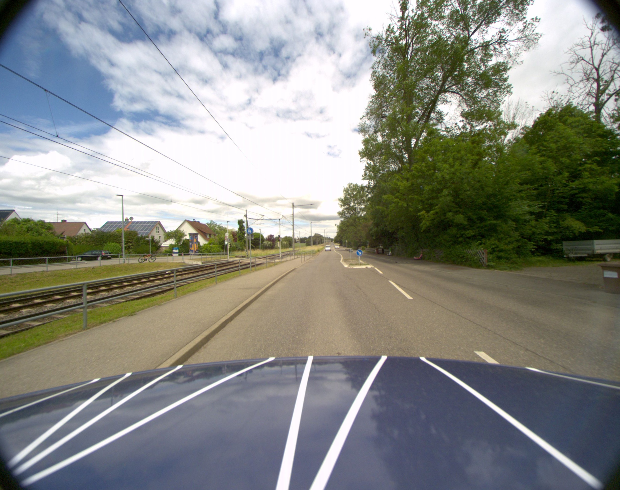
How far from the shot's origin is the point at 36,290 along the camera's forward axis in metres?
11.4

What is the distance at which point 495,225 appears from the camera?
540 inches

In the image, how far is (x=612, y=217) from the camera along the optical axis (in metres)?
15.0

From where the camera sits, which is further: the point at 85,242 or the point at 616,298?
the point at 85,242

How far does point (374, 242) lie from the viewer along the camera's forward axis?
118 feet

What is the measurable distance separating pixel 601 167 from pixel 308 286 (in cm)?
2684

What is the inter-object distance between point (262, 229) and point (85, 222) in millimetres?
49887

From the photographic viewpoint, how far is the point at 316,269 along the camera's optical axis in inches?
607

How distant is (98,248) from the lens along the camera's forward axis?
32.9m

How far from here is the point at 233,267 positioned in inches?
865

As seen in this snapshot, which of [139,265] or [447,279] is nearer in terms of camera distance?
[447,279]

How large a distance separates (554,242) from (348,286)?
62.3ft

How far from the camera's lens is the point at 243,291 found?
7.72m

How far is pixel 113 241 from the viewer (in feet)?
112

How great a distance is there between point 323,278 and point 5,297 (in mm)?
14685

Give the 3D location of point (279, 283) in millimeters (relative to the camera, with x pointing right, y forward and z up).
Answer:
(-1382, 9662, -1611)

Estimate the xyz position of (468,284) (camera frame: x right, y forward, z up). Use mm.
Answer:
(6630, 9179, -1573)

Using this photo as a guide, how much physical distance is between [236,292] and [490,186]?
16281 mm

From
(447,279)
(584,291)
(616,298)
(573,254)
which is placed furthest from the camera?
(573,254)

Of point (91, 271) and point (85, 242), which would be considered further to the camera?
point (85, 242)

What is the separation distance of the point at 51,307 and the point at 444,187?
71.2 feet

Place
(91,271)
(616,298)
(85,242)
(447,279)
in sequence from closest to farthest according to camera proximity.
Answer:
1. (616,298)
2. (447,279)
3. (91,271)
4. (85,242)

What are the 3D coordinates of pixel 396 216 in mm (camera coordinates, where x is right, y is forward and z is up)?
(7499, 19083, 2683)
